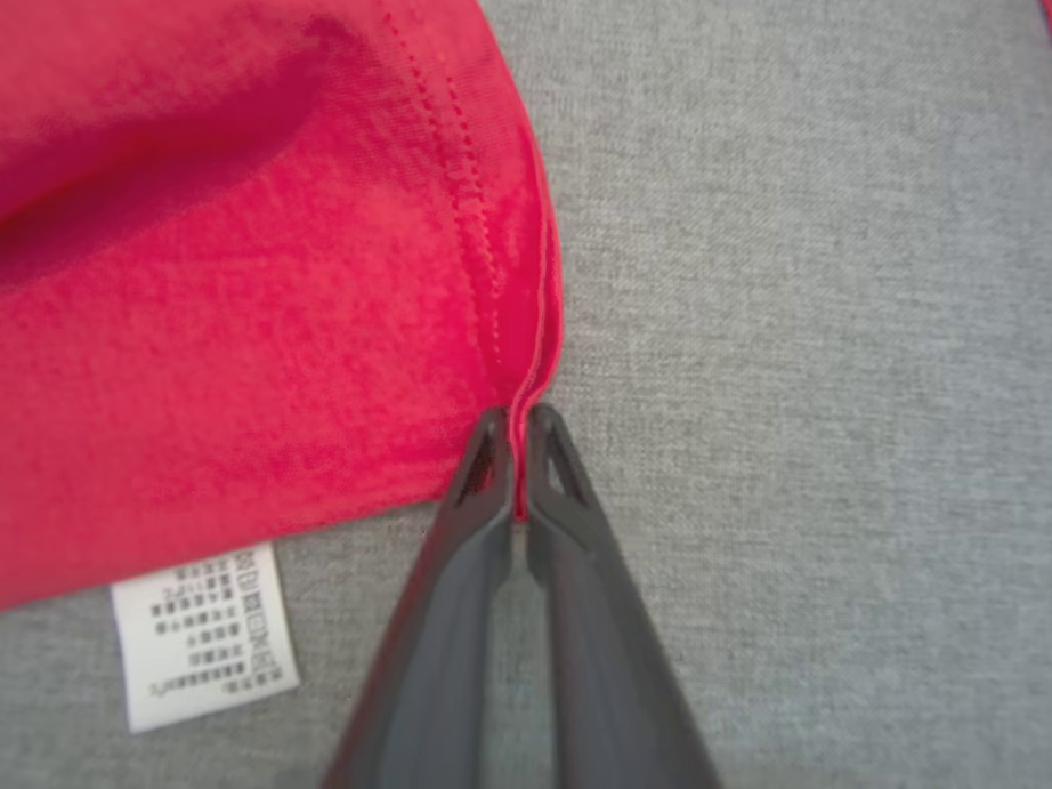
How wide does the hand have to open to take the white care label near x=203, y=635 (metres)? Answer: I'd estimate 0.027 m.
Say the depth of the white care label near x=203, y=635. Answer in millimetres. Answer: The depth is 89 mm.
